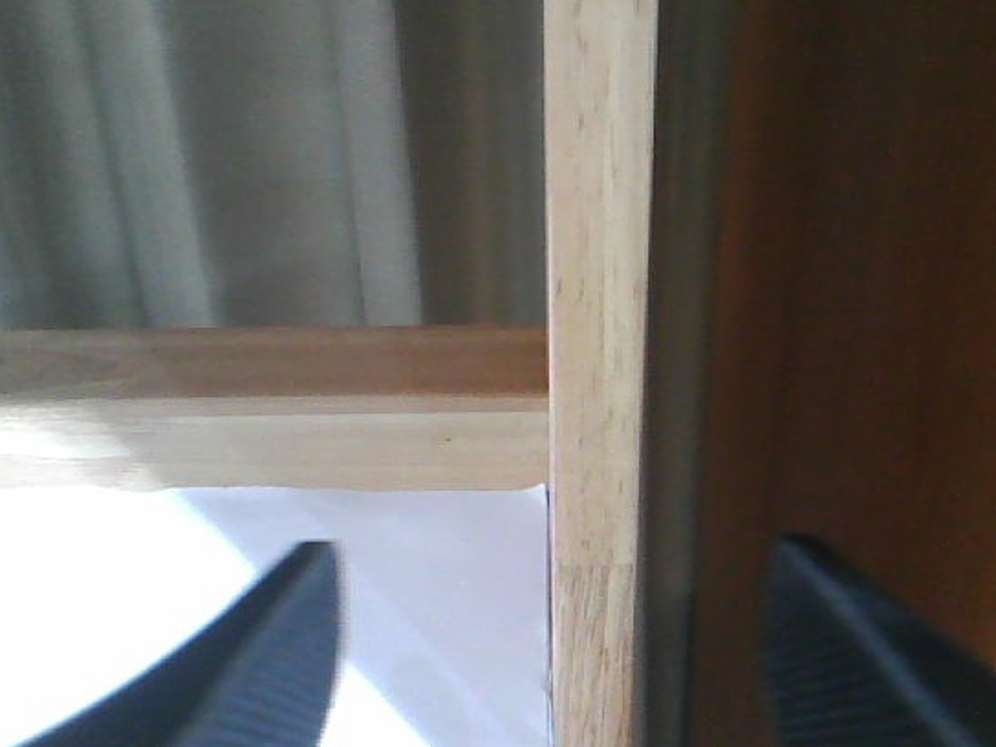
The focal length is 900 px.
[request] How far ahead along the tool axis is the white paper from the TCP?
[reply] 17.6 centimeters in the pointing direction.
[request] How far do I need to slide sideways to line up with the white paper?
[reply] Just about 16.1 centimeters left.
